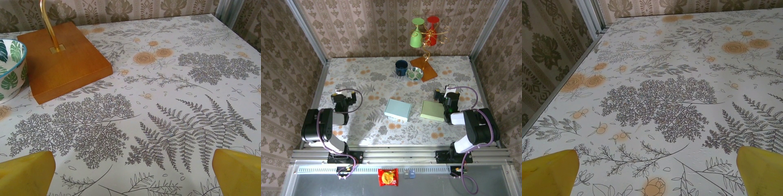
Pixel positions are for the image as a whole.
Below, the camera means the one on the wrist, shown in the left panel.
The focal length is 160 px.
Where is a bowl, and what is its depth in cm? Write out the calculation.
Location: (8, 65)
Edges: (13, 40), (13, 96)
Apparent size = 96 - 40 = 56 px
Physical size ~ 8.6 cm
Distance from the camera = focal length * physical size / apparent size = 160 * 8.6 / 56 = 24.6 cm
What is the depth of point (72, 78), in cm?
23.5
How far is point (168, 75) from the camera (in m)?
0.258
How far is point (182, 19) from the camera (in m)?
0.404
